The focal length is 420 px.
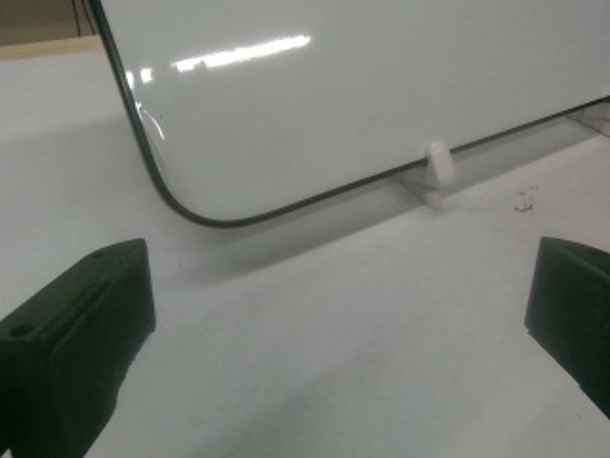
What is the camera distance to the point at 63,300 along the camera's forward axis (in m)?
0.066

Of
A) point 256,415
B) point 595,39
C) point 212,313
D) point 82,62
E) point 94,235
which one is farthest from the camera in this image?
point 82,62

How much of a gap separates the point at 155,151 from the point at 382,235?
0.372 feet

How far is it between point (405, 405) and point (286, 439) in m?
0.045

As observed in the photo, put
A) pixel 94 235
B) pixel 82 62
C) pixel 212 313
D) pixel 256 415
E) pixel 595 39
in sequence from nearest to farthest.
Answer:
pixel 256 415, pixel 212 313, pixel 94 235, pixel 595 39, pixel 82 62

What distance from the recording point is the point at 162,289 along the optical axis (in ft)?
0.585

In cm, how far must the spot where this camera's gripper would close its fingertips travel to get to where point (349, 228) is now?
9.7

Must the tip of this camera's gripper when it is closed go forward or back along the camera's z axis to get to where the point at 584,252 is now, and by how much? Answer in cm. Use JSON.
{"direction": "back", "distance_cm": 3.2}

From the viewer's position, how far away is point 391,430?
0.478ft

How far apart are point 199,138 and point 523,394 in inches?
6.26

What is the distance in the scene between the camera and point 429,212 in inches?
8.74

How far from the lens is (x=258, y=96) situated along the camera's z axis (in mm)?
171

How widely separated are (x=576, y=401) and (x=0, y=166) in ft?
0.991

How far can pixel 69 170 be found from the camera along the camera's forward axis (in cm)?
23.1

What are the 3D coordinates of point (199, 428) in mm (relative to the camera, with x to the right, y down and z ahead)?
(-37, 69, 142)

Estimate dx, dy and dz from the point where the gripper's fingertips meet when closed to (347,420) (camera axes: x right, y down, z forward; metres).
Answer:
(0.007, 0.061, 0.033)

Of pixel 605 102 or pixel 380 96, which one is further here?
pixel 605 102

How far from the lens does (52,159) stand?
0.237 metres

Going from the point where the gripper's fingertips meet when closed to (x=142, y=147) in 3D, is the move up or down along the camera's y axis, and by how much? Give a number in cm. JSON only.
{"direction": "up", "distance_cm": 3.8}

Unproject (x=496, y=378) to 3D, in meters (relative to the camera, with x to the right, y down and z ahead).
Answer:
(0.075, 0.058, 0.161)

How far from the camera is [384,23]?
0.195m

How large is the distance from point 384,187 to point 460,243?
51mm

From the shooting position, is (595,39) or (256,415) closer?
(256,415)

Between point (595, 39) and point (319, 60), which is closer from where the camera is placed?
point (319, 60)

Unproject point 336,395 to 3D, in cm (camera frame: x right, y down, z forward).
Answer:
(1.2, 6.2, 15.3)

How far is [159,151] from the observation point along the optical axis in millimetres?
156

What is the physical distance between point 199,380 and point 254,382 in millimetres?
21
